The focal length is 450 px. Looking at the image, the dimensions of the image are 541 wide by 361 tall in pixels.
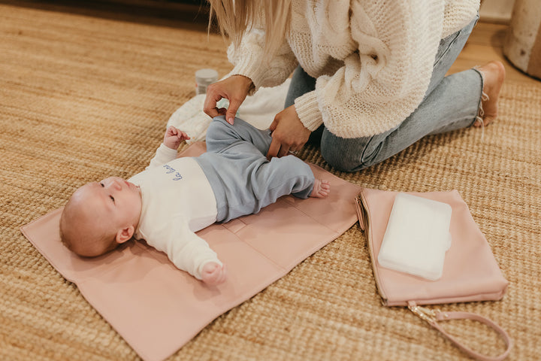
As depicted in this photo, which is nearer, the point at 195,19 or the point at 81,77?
the point at 81,77

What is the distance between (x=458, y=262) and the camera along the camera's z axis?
90cm

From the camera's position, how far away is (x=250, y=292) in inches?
33.9

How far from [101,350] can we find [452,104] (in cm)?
103

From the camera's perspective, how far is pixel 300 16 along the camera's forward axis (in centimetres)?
104

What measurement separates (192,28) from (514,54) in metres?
1.35

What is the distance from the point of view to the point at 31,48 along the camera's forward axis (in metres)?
1.83

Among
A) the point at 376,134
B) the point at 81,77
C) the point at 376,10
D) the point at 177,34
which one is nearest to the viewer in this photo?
the point at 376,10

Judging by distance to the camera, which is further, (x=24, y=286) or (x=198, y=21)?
(x=198, y=21)

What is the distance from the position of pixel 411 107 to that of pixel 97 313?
0.76 metres

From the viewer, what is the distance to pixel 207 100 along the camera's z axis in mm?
1127

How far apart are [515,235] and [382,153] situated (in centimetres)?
36

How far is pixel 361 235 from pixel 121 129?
2.62 ft

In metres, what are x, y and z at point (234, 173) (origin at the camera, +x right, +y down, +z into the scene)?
(-0.08, -0.02, 0.99)

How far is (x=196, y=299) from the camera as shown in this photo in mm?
844

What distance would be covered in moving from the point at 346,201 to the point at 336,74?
0.97 feet

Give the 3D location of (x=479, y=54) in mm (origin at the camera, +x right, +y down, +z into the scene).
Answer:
(860, -517, 1847)

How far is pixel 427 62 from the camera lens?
900 millimetres

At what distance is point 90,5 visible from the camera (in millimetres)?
2258

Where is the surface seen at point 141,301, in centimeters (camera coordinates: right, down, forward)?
(-24, 23, 84)

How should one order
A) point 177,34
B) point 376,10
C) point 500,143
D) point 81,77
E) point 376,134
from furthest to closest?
1. point 177,34
2. point 81,77
3. point 500,143
4. point 376,134
5. point 376,10

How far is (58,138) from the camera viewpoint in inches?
51.9

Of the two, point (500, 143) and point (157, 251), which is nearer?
point (157, 251)
